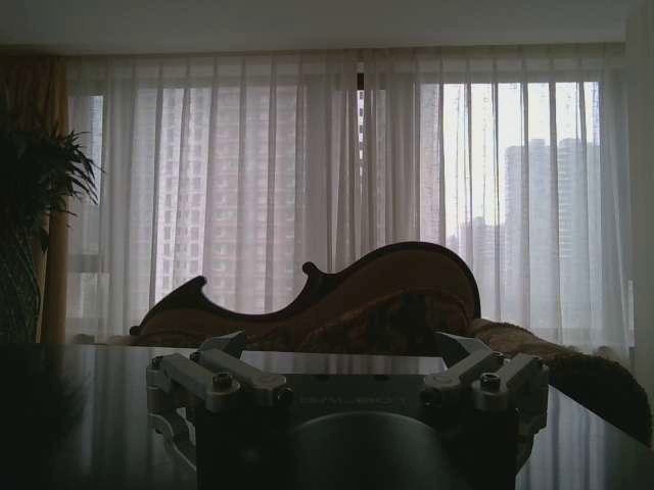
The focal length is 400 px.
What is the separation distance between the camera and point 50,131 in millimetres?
2446

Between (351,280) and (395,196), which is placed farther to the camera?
(395,196)

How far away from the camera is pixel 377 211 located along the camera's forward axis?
2469mm

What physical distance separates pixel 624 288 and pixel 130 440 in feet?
9.084

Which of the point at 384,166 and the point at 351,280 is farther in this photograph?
the point at 384,166

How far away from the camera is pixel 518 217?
240.3 centimetres

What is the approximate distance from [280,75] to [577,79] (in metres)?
1.831

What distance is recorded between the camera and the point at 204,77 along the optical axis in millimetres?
2569

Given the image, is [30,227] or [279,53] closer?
[30,227]

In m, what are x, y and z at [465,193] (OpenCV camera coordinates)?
(0.868, -0.332, 2.442)

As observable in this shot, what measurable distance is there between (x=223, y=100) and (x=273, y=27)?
62.7cm

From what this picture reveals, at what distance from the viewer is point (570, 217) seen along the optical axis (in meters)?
2.380

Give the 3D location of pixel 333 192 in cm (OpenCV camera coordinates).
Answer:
(6.3, -34.3, 249.0)

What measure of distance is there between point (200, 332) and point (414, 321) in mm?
908

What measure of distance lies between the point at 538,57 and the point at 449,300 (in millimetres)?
1819

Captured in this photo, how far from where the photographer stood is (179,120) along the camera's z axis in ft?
8.421

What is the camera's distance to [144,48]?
237.4cm

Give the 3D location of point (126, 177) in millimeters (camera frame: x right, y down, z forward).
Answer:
(-1280, -458, 2576)

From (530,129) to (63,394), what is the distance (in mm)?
2666

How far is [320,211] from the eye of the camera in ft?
8.144

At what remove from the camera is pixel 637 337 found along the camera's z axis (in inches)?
72.88
